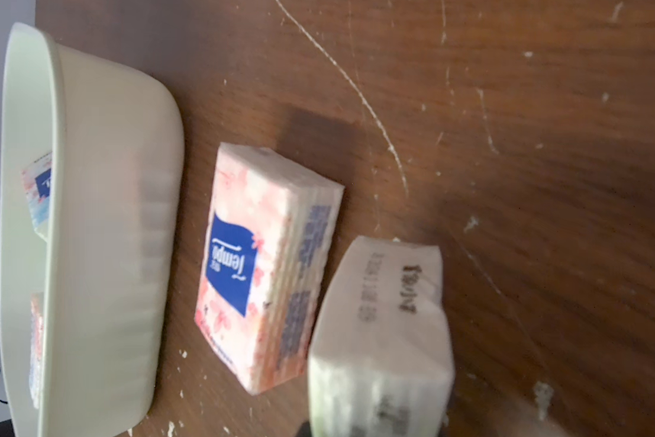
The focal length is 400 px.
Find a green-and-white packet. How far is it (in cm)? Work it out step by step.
Position in the image: (381, 363)
Edges: (309, 402), (447, 402)
Span in pixels = 447 - 309 = 138 px
Physical span ~ 2.4 cm
Depth = focal length * physical span / span in pixels = 400 * 2.4 / 138 = 7.0 cm
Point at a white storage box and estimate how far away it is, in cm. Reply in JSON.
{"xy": [86, 108], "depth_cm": 18.1}
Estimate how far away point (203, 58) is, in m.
0.209
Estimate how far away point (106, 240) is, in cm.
20.2
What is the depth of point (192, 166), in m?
0.223
